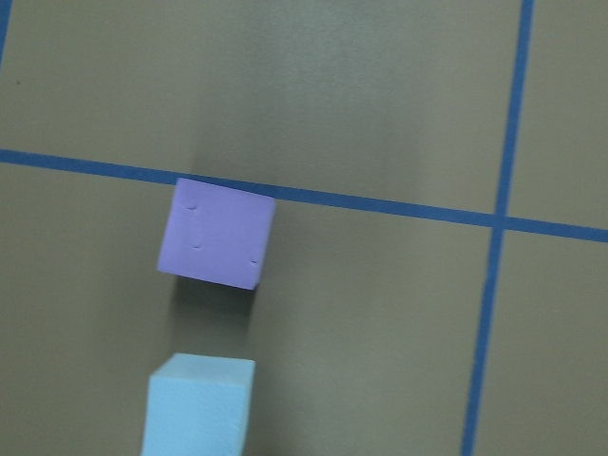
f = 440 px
<question>Is point column 85, row 237 more than 22 cm from where the picture was taken? Answer yes or no.</question>
<answer>yes</answer>
<question>Is point column 422, row 306 more than 20 cm from where the picture was taken? Answer yes or no.</question>
<answer>yes</answer>
<question>Is point column 146, row 365 more than 20 cm from where the picture was taken? Answer yes or no.</question>
<answer>yes</answer>
<question>Is point column 461, row 327 more than 20 cm from where the picture was taken? Answer yes or no.</question>
<answer>yes</answer>
